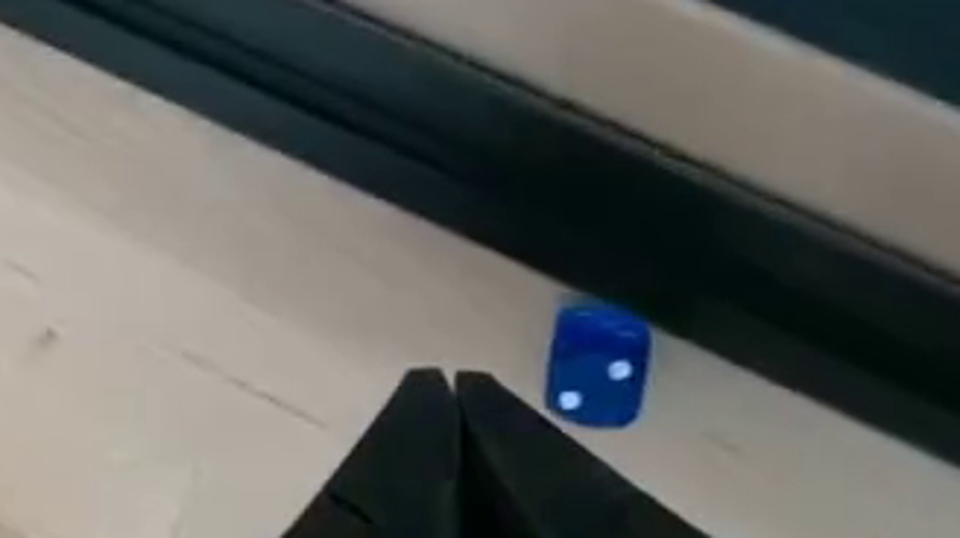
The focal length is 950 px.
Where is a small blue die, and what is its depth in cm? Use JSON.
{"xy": [592, 384], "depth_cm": 14.1}
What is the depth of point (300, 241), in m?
0.15
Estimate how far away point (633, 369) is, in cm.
14.0
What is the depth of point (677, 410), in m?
0.14
